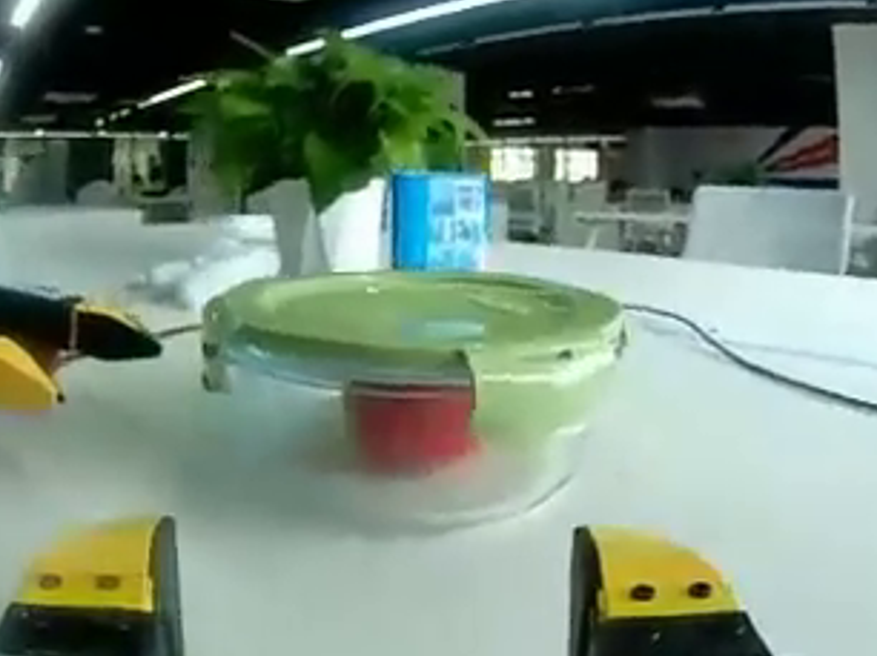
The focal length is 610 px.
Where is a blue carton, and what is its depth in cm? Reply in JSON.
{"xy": [439, 222], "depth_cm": 60.2}
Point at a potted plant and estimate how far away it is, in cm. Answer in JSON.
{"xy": [319, 127], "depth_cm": 70.0}
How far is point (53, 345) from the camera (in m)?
0.29
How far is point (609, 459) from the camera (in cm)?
25.2
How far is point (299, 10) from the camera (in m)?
4.72
